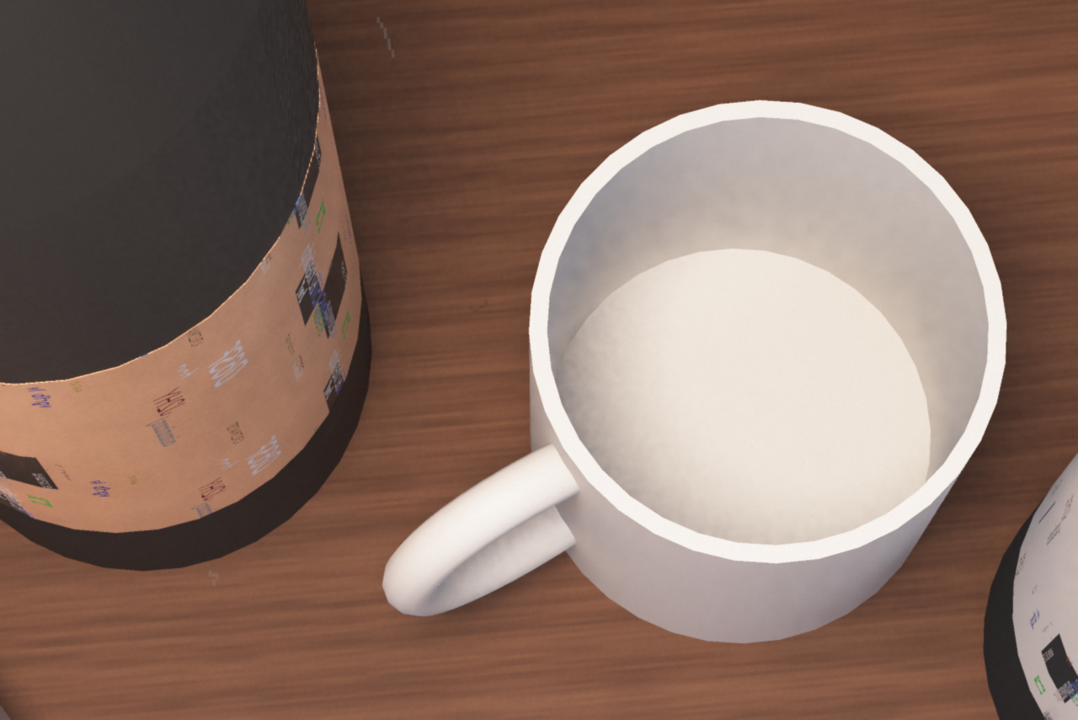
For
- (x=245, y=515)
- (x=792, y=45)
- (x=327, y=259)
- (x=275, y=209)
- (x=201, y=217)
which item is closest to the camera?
(x=201, y=217)

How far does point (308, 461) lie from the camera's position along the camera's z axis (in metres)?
0.593

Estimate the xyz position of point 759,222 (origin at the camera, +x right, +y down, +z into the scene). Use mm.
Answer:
(42, -26, 608)

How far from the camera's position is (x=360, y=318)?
591 millimetres

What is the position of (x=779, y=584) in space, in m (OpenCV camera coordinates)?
(0.042, 0.039, 0.550)

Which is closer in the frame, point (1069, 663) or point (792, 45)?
point (1069, 663)

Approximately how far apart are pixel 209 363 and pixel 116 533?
0.098 meters

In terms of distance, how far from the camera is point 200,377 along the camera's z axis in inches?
19.38

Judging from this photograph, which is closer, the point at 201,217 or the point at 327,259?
the point at 201,217

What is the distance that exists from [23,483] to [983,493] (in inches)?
7.55

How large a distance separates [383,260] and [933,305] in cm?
11.4

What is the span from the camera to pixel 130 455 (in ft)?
1.703

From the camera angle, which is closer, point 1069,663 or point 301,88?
point 301,88

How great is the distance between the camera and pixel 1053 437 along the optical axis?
0.622 m

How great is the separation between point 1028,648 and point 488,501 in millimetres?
101

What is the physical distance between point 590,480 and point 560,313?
0.058 m

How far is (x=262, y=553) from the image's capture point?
617mm

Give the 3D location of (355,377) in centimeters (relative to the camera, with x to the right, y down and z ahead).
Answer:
(-3.5, 0.3, 59.9)

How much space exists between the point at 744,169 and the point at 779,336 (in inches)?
2.21

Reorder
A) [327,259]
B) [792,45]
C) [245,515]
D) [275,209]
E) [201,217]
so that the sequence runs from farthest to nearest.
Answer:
[792,45], [245,515], [327,259], [275,209], [201,217]

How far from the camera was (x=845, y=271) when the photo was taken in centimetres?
61.9

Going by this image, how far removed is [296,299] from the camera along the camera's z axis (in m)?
0.504

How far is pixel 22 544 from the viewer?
617 millimetres
